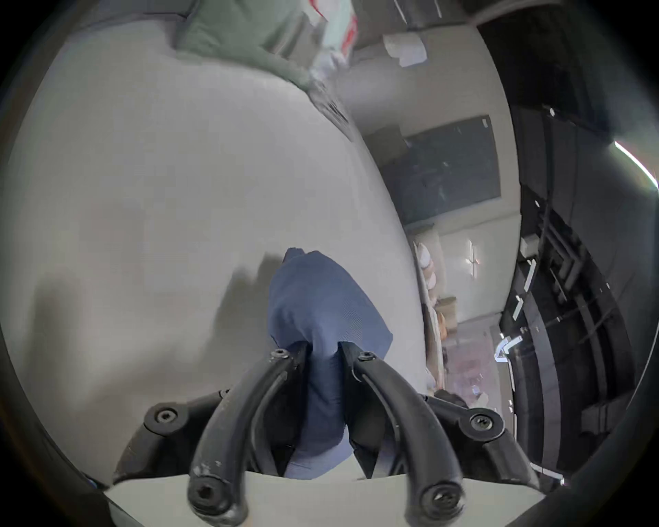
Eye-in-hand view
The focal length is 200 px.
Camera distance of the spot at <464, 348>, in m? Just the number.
5.447

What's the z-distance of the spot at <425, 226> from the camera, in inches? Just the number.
122.2

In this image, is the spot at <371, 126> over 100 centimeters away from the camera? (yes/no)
Yes

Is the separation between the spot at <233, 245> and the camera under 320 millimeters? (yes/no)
Yes

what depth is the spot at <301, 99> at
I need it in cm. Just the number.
36.2

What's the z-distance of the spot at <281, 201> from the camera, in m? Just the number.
0.219

